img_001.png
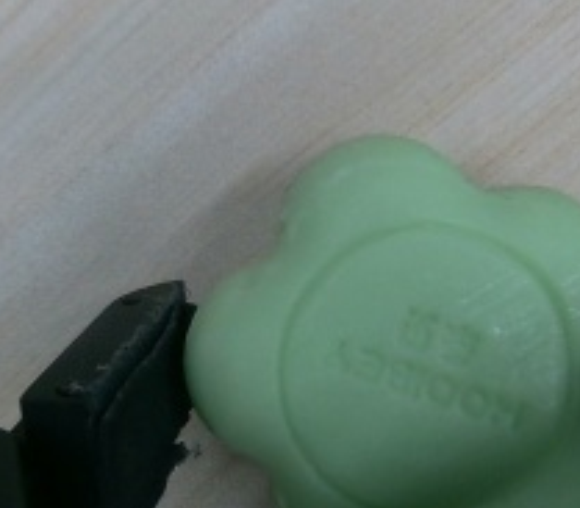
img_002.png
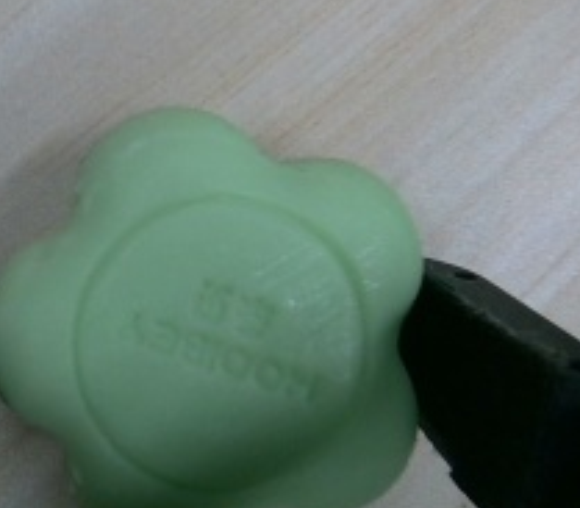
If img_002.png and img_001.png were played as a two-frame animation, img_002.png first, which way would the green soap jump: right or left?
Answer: Right.
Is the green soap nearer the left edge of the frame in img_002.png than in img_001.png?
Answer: Yes.
